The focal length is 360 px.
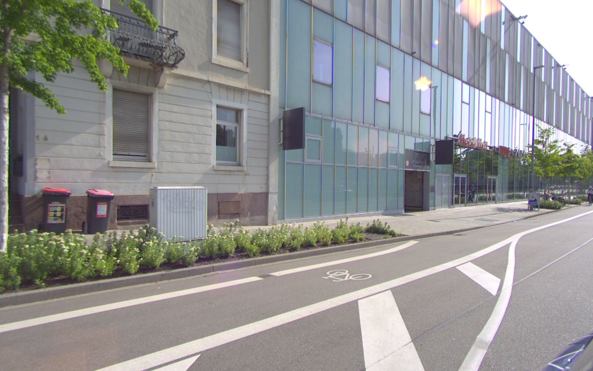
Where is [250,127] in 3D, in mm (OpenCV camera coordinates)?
(-1701, -2054, 12967)

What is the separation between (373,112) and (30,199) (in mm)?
15419

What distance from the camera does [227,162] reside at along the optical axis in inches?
495

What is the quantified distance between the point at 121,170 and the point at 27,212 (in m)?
2.46

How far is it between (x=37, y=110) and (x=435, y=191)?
22.3 m

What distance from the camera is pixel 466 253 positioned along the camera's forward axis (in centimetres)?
897

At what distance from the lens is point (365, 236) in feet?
34.9

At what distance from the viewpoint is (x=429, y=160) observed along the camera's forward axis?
23542 millimetres

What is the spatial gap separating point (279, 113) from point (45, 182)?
8500 millimetres

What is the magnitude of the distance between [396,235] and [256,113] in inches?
253

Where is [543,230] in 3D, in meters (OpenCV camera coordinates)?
(9.68, 1.70, 14.68)

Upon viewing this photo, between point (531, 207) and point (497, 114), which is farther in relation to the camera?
point (497, 114)

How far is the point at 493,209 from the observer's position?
954 inches

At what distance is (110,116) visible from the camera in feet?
31.3

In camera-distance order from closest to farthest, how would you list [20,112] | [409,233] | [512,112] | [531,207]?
[20,112]
[409,233]
[531,207]
[512,112]

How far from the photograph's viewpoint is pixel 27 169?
8209 millimetres

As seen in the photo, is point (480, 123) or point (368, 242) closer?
point (368, 242)

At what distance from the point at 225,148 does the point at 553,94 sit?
49697 millimetres

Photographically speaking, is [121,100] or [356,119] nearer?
[121,100]

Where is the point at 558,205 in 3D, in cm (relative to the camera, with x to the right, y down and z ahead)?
(2046, 150, 2939)

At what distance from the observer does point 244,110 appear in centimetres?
1281

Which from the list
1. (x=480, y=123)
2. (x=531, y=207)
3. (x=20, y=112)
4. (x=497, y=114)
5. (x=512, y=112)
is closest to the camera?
(x=20, y=112)

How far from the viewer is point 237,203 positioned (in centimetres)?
1260
